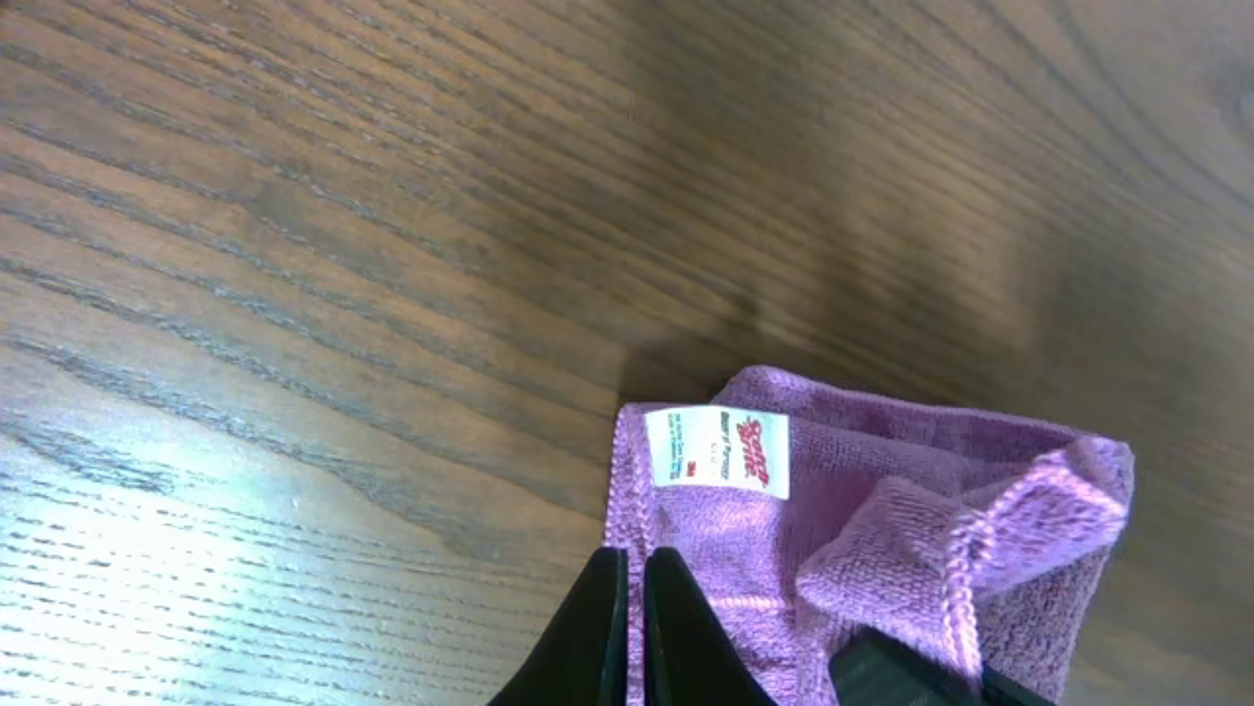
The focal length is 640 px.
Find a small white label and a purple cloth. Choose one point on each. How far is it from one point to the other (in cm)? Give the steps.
Small white label: at (716, 444), depth ≈ 16.5 cm
Purple cloth: at (937, 538), depth ≈ 12.2 cm
Difference in the image plane ≈ 3.9 cm
Depth difference = 16.5 - 12.2 = 4.3 cm
Distance = √(difference in the image plane² + depth difference²) = √(3.9² + 4.3²) = 5.8 cm
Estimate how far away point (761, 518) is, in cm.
17.3
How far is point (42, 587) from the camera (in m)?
0.14
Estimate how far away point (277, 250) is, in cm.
15.0
